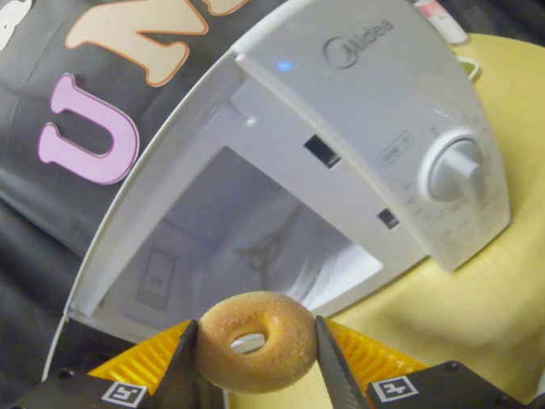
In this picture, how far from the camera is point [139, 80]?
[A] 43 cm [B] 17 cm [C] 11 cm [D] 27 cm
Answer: [A] 43 cm
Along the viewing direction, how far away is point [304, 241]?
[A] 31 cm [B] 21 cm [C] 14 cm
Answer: [A] 31 cm
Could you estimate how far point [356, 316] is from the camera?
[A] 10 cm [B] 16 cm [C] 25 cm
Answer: [C] 25 cm
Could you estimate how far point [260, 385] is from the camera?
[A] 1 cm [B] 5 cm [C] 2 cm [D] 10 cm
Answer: [D] 10 cm
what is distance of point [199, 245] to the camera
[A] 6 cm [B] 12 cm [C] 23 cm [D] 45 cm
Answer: [D] 45 cm
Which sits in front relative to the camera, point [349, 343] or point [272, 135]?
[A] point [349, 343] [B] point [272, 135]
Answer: [A] point [349, 343]
